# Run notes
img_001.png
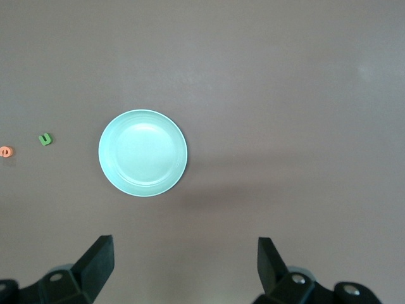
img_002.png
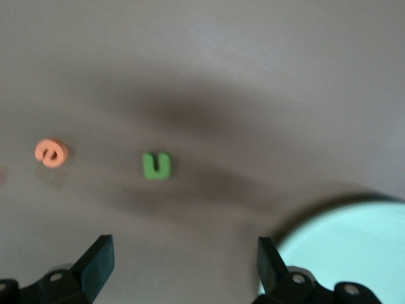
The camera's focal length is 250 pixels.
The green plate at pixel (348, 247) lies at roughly 0.24 meters from the camera.
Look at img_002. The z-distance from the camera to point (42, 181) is 0.24 meters.
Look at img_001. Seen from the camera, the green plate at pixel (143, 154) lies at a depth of 0.57 meters.
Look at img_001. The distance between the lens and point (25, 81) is 0.55 meters.
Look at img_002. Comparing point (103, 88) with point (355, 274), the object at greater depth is point (355, 274).
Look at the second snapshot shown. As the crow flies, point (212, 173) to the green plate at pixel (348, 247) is 0.15 meters.
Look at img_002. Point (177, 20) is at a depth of 0.19 meters.
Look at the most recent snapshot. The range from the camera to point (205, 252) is 0.25 meters.
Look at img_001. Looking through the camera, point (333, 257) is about 0.61 meters away.
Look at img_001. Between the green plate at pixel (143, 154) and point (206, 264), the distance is 0.32 meters.
